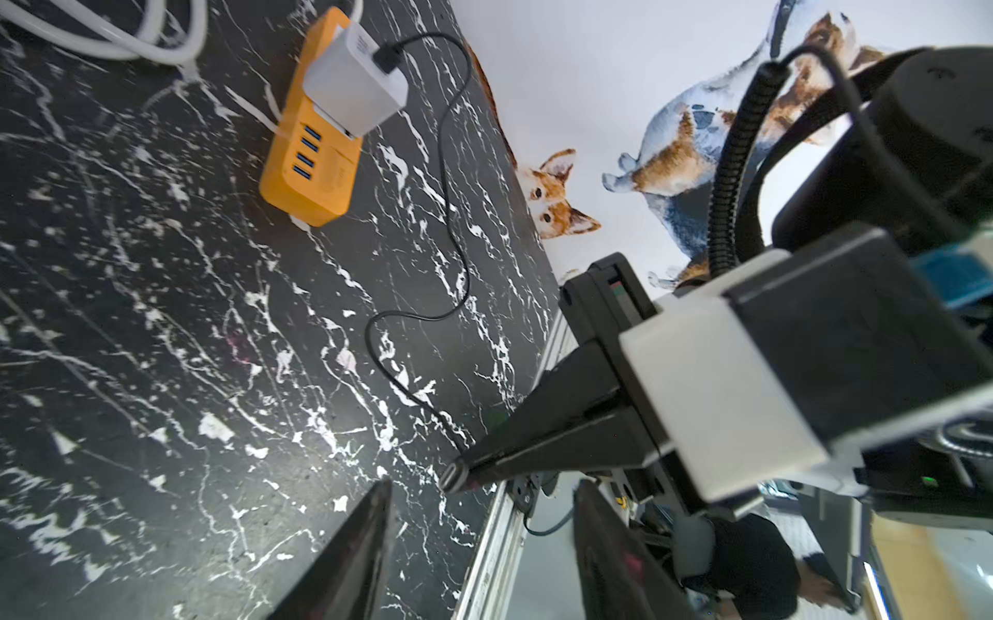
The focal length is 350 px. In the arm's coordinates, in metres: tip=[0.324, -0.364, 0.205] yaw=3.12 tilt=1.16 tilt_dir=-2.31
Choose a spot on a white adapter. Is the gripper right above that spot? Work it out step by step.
White adapter: at (357, 95)
Spot straight below the gripper: (205, 455)
Offset right in the image ≈ 0.022 m
Offset up in the image ≈ 0.220 m
Image right, in the arm's axes = (cos(yaw), sin(yaw)) = (cos(3.12), sin(3.12)) = (-1.000, 0.022)
Image up, in the arm's axes = (-sin(yaw), cos(yaw)) = (-0.022, -1.000)
Move = offset right · image right + offset up · image up = 0.022 · (-1.000, 0.022) + 0.220 · (-0.022, -1.000) = (-0.027, -0.220) m
New position = tip + move = (0.324, -0.364) + (-0.027, -0.220) = (0.297, -0.584) m
Distance to move = √((-0.027)² + (-0.220)²) = 0.222 m
Lined up (within 0.02 m)? 0.222 ≥ 0.02, so no
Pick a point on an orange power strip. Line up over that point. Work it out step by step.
Orange power strip: at (312, 164)
Spot straight below the gripper: (205, 455)
Offset right in the image ≈ 0.017 m
Offset up in the image ≈ 0.178 m
Image right, in the arm's axes = (cos(yaw), sin(yaw)) = (cos(3.12), sin(3.12)) = (-1.000, 0.022)
Image up, in the arm's axes = (-sin(yaw), cos(yaw)) = (-0.022, -1.000)
Move = offset right · image right + offset up · image up = 0.017 · (-1.000, 0.022) + 0.178 · (-0.022, -1.000) = (-0.021, -0.178) m
New position = tip + move = (0.324, -0.364) + (-0.021, -0.178) = (0.303, -0.542) m
Distance to move = √((-0.021)² + (-0.178)²) = 0.179 m
Lined up before the move (within 0.02 m)? 0.179 ≥ 0.02, so no
